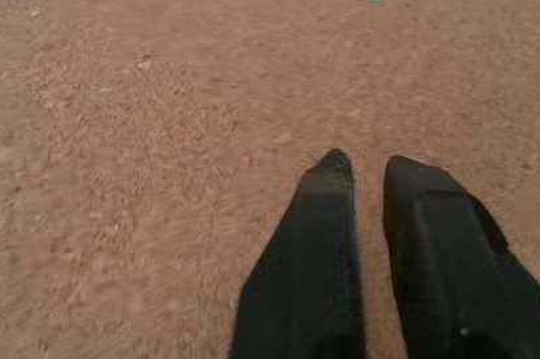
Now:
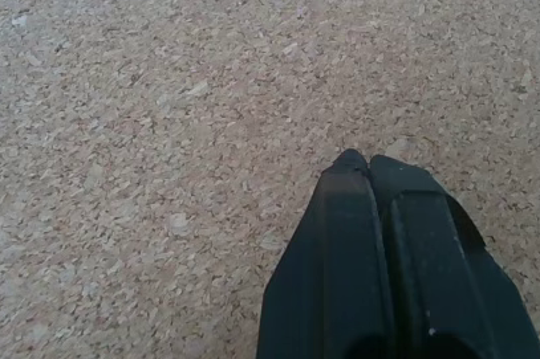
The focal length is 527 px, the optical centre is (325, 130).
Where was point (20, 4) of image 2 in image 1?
[143, 50]
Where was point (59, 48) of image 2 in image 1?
[175, 91]
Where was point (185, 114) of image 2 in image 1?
[273, 156]
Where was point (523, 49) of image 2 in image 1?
[532, 134]
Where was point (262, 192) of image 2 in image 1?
hidden
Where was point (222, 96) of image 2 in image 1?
[301, 145]
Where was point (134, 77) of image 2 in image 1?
[235, 122]
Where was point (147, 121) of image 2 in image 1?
[246, 158]
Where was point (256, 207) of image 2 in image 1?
hidden
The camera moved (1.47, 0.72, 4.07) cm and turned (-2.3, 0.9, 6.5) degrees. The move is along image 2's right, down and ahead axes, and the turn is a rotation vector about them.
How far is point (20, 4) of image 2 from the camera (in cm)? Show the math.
In image 1: (143, 50)
Lens distortion: small
With the camera's turn undone = (143, 50) rotated by (2.3, -0.9, -6.5) degrees = (123, 50)
Disparity in x = 123 - 20 = 103 px
Pixels from centre = 123 - 325 = -202 px
Depth = (focal length * move right - pixels from centre * move ahead) / disparity = (527 * 1.47 - (-202) * 4.07) / 103 = (774.69 - (-822.14)) / 103 = 1596.83 / 103 = 15.5 cm
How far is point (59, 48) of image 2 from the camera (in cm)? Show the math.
In image 1: (175, 91)
Lens distortion: small
With the camera's turn undone = (175, 91) rotated by (2.3, -0.9, -6.5) degrees = (161, 87)
Disparity in x = 161 - 59 = 102 px
Pixels from centre = 161 - 325 = -164 px
Depth = (focal length * move right - pixels from centre * move ahead) / disparity = (527 * 1.47 - (-164) * 4.07) / 102 = (774.69 - (-667.48)) / 102 = 1442.17 / 102 = 14.1 cm
